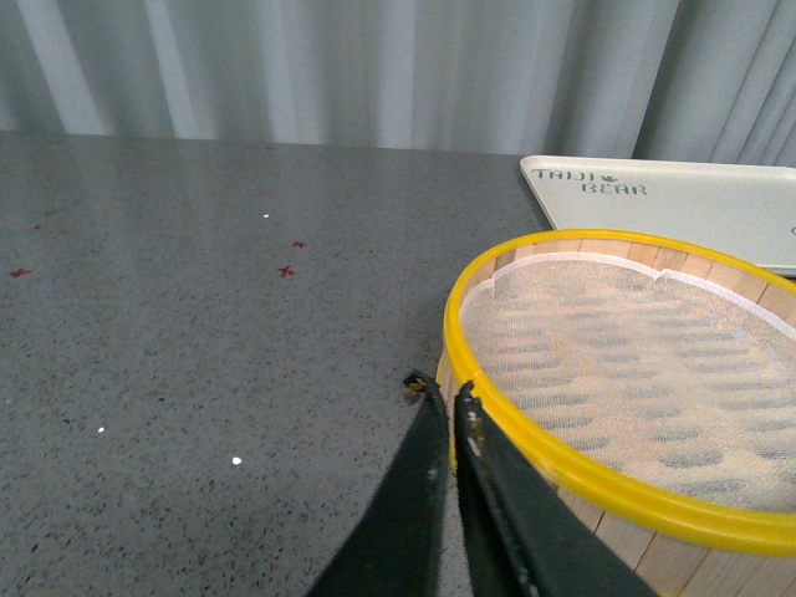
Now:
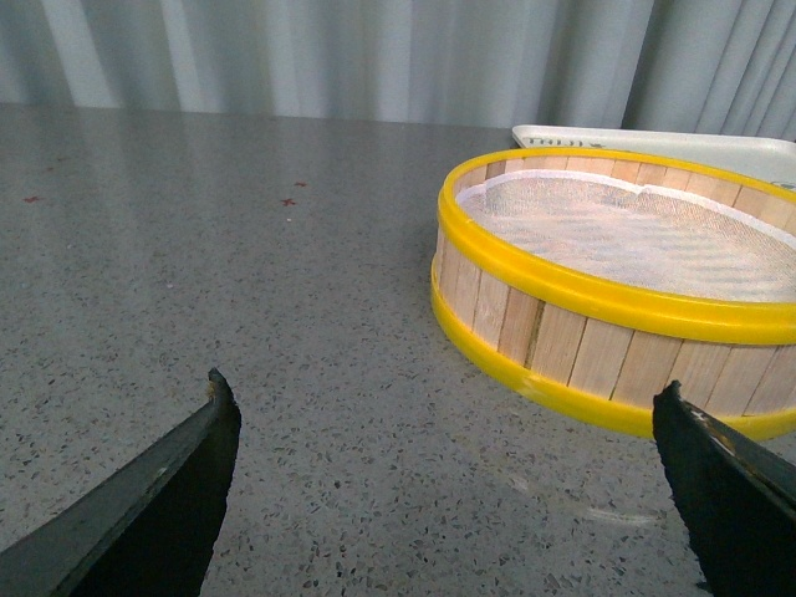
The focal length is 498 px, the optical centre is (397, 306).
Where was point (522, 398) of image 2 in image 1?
hidden
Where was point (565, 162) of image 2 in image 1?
[578, 244]
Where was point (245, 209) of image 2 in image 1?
[241, 282]
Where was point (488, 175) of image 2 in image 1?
[496, 267]
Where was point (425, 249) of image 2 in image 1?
[430, 338]
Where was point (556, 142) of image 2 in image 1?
[566, 178]
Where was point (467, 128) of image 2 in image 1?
[472, 156]
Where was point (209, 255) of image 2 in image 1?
[203, 352]
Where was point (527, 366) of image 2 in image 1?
hidden
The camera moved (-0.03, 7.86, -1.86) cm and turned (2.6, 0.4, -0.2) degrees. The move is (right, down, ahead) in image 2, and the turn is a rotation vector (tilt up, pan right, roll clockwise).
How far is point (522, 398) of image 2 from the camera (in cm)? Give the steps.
Match in image 1: hidden, so can't triangulate
Depth ≈ 22.9 cm
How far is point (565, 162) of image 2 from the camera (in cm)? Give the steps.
Match in image 1: (578, 244)
Lens distortion: small
Without the rotation = (578, 244) rotated by (-2.6, -0.4, 0.2) degrees = (573, 268)
Shift in y = 268 − 162 = 106 px
Pixels from centre = 268 − 306 = -38 px
Depth = (focal length × move down − pixels from centre × move ahead) / shift = (498 × 7.86 − (-38) × (-1.86)) / 106 = (3914.28 − 70.68) / 106 = 3843.6 / 106 = 36.3 cm
